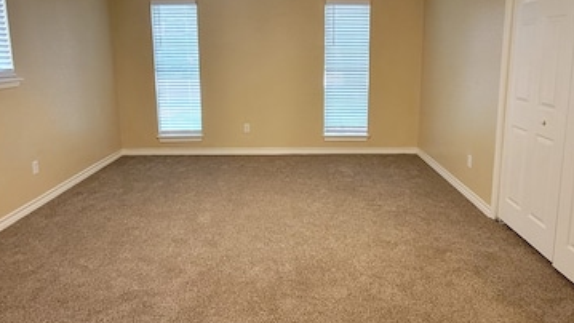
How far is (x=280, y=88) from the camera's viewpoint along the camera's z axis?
5.34 m

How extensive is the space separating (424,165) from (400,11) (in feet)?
6.40

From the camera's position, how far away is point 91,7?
4687mm

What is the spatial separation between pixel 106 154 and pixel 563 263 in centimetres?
478

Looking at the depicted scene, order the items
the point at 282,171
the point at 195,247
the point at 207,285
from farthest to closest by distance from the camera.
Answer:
the point at 282,171 > the point at 195,247 > the point at 207,285

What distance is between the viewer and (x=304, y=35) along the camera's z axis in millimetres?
5136

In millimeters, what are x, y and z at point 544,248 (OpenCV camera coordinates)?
(1714, 571, 2719)

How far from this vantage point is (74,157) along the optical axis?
14.6 ft

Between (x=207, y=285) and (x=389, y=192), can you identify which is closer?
(x=207, y=285)

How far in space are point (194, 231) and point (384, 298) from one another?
5.19 ft

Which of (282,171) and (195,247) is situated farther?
(282,171)

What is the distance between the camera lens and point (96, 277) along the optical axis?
8.89ft

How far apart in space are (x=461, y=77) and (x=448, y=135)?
67 centimetres

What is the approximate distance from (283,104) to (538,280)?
3.60 m

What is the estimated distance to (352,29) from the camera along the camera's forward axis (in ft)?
16.7

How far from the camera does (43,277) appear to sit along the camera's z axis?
8.93 ft

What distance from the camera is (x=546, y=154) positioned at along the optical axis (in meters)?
2.63

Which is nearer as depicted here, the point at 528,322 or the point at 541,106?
the point at 528,322

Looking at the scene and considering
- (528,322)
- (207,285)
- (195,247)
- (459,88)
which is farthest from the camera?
(459,88)

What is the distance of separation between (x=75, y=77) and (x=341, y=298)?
360cm

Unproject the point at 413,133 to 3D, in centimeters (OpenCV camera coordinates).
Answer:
(171, -39, 546)

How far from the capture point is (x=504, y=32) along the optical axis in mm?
3022

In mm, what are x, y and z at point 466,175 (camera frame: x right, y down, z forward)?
(1729, 122, 3918)
